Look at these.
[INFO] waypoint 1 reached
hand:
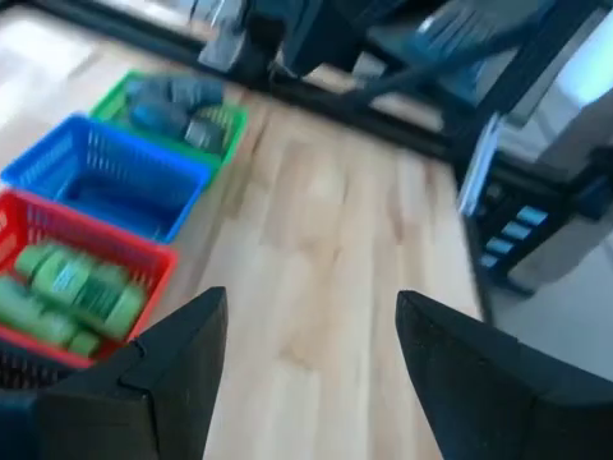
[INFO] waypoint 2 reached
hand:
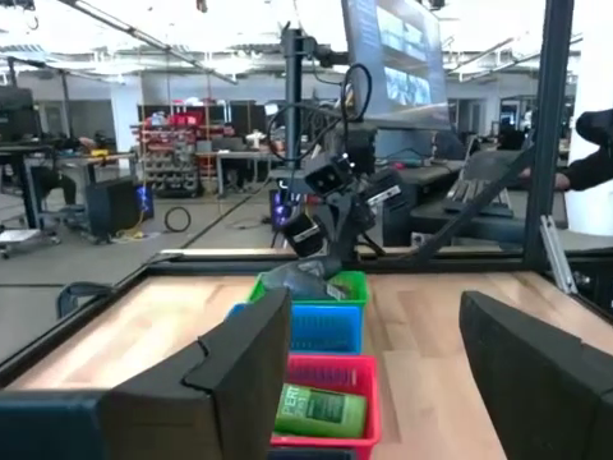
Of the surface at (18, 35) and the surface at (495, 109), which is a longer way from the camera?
surface at (18, 35)
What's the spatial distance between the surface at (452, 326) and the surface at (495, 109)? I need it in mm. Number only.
3582
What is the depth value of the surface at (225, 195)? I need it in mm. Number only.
4101
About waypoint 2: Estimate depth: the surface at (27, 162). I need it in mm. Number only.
3343
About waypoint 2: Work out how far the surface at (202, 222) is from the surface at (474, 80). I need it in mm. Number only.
2581
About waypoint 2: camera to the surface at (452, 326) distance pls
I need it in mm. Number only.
429
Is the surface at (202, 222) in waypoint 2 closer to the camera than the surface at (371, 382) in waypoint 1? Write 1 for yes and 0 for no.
0
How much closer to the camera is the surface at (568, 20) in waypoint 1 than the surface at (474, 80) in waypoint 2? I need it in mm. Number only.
2905
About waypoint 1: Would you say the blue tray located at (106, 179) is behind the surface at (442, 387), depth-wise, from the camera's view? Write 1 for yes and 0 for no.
1
